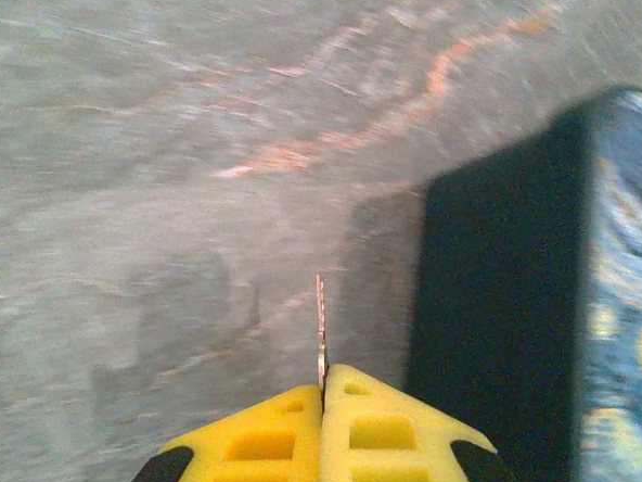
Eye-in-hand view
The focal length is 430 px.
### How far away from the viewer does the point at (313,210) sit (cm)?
15.2 cm

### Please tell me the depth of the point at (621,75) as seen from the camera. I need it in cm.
20.8 cm

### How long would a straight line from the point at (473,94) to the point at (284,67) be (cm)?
8.1 cm

